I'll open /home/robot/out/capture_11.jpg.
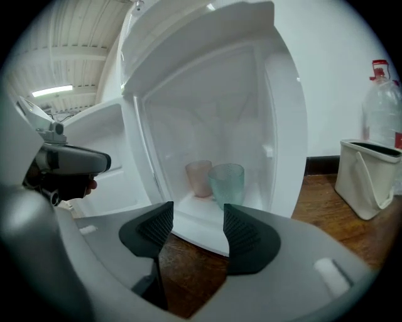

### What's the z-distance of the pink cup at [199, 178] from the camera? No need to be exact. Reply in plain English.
26 centimeters from the camera.

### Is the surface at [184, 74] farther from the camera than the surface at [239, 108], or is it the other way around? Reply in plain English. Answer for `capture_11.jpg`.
The surface at [239, 108], I'd say.

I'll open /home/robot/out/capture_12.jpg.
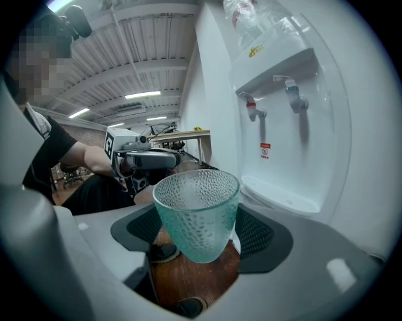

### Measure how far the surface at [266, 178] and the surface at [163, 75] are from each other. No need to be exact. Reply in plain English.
I get 400 centimeters.

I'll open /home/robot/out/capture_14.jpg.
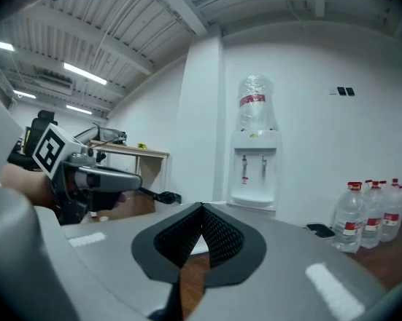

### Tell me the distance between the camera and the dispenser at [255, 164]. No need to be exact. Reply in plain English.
Estimated at 62 centimeters.

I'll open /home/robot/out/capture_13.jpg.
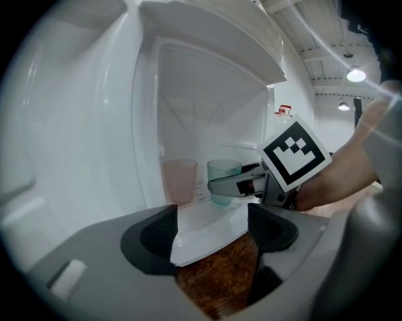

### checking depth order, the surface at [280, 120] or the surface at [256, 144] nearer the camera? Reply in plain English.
The surface at [256, 144].

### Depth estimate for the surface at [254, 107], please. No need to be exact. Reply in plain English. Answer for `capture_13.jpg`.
Its depth is about 21 centimeters.

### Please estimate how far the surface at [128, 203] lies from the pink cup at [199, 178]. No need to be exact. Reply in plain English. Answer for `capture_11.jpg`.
I'd say 24 centimeters.

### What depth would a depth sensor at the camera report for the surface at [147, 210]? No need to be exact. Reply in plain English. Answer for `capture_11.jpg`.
Maybe 7 centimeters.

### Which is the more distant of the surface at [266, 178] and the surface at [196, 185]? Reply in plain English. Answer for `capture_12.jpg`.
My answer is the surface at [266, 178].

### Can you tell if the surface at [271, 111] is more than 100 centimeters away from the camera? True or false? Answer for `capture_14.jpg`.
false

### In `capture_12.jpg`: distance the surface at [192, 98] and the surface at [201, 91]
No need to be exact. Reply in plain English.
Estimated: 76 centimeters.

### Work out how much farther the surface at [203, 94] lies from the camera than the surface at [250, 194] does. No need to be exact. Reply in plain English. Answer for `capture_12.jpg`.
Around 137 centimeters deeper.

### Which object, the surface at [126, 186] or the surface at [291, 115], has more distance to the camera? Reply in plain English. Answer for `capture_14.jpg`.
The farther one is the surface at [291, 115].

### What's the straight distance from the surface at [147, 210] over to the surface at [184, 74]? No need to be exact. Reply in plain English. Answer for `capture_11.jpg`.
19 centimeters

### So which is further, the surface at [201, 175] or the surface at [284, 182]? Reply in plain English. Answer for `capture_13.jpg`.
Looks like the surface at [201, 175].

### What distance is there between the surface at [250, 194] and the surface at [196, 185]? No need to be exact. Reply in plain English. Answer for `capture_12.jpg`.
26 centimeters

